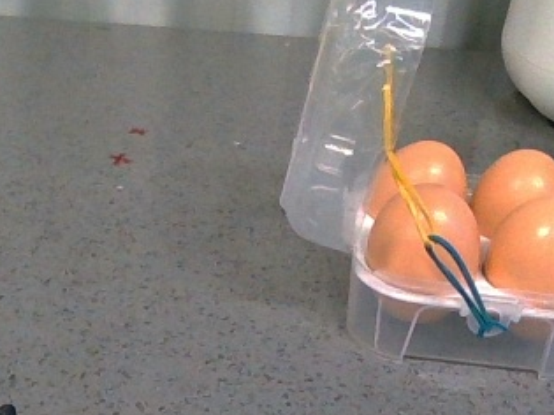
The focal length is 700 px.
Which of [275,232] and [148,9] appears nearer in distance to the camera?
[275,232]

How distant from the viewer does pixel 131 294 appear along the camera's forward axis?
0.300 metres

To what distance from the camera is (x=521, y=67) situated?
0.540 meters

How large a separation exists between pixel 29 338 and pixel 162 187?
0.150 m

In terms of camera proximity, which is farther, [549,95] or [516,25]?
[516,25]

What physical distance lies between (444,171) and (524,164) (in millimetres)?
35

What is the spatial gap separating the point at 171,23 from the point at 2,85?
250 millimetres

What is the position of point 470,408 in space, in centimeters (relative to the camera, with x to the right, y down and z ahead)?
(7.0, 7.3, 25.1)

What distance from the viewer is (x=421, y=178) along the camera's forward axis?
29.4 cm

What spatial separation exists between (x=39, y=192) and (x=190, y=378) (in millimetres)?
177

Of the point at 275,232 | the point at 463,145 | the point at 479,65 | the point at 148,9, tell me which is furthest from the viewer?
the point at 148,9

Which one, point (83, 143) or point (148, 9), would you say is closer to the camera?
point (83, 143)

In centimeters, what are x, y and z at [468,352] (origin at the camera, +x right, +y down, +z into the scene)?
(7.3, 5.6, 26.7)

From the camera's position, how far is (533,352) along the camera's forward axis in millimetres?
264

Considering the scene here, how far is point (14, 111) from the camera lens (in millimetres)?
493

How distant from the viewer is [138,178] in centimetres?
40.7

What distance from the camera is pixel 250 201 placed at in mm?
391

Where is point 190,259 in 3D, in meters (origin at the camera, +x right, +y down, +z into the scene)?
(-0.041, 0.025, 0.329)

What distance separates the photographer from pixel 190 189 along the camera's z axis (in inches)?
15.74

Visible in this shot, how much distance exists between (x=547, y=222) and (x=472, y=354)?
56mm

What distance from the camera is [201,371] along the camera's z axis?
25.7 centimetres

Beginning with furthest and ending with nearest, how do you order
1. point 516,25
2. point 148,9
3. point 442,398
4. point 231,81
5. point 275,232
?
1. point 148,9
2. point 231,81
3. point 516,25
4. point 275,232
5. point 442,398

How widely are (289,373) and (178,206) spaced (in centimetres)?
14.6
